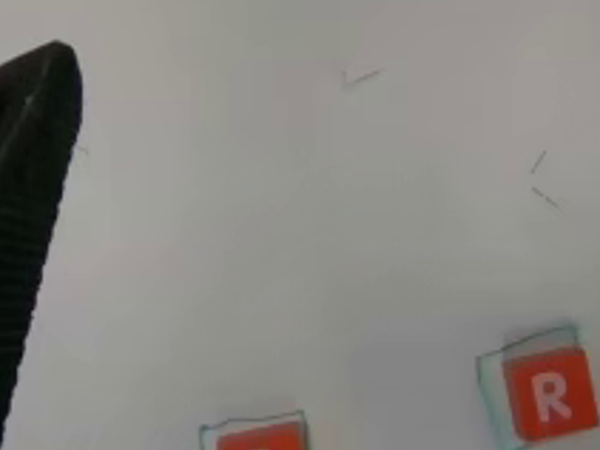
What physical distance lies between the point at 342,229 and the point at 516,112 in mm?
86

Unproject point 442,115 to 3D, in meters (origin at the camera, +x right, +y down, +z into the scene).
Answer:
(0.058, -0.045, 0.368)

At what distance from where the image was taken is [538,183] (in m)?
0.370

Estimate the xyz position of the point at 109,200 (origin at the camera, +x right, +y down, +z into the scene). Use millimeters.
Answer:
(-72, -10, 359)

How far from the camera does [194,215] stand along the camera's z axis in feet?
1.182

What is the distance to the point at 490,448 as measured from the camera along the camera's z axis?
1.193 feet

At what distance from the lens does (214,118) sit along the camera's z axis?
363mm

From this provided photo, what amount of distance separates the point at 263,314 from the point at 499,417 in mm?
100

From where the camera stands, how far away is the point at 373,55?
0.368 metres

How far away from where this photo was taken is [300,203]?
14.30 inches

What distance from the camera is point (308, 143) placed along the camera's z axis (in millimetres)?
364

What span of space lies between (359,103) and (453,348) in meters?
0.103

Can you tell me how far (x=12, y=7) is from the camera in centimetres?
36.0

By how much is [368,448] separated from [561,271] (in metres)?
0.103

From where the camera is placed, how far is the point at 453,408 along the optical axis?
36.3 centimetres

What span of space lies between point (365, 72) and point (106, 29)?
0.104 metres

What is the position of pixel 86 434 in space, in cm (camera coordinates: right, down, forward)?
(-7.8, 7.6, 35.4)

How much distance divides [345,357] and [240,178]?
0.080 metres
